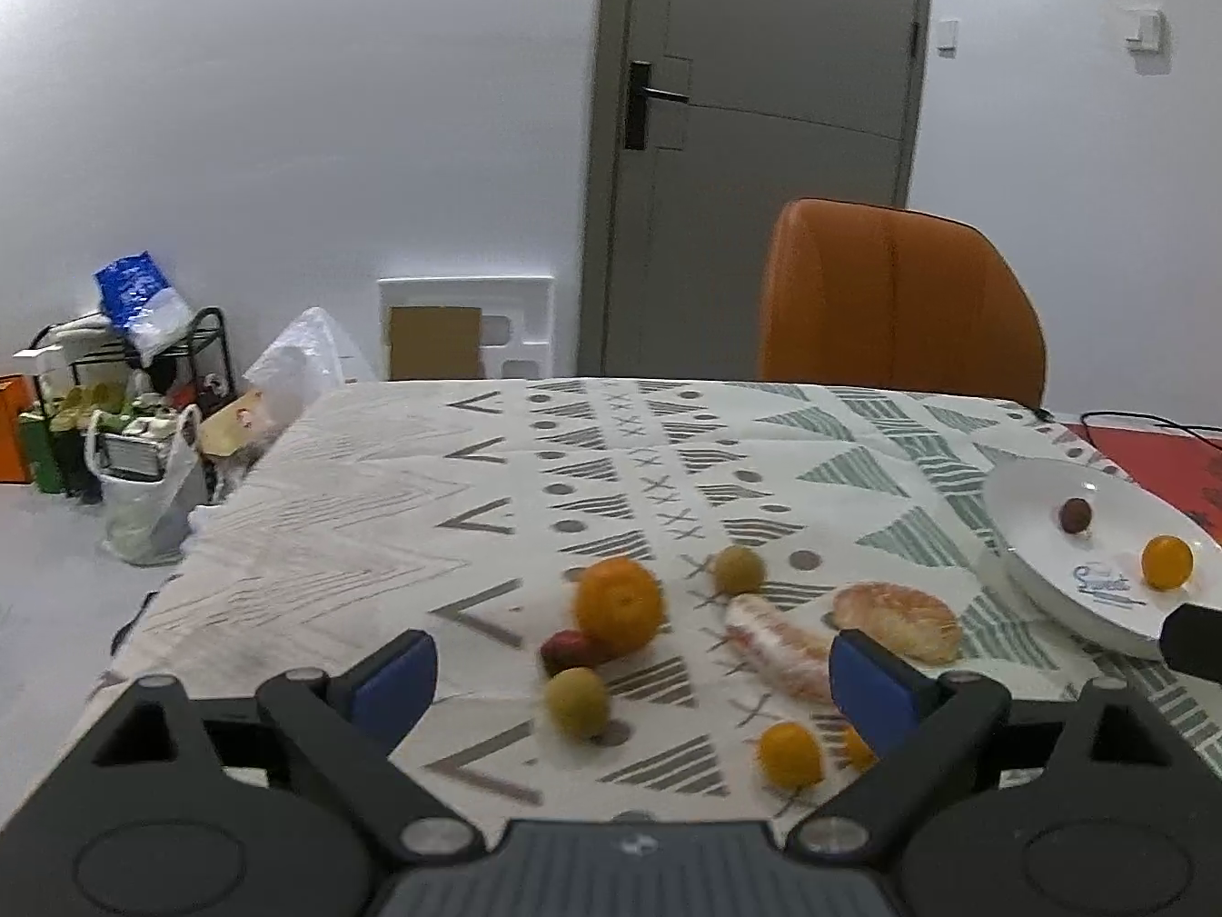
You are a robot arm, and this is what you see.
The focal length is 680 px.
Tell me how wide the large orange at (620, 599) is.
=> 1.6 inches
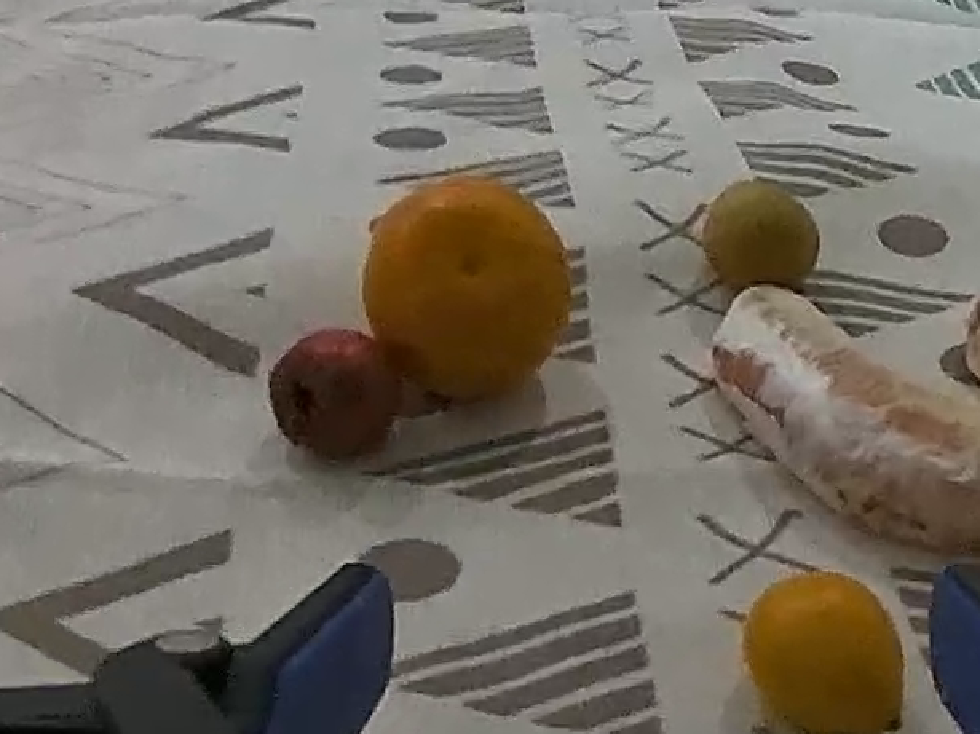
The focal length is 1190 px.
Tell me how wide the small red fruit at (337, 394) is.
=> 1.0 inches
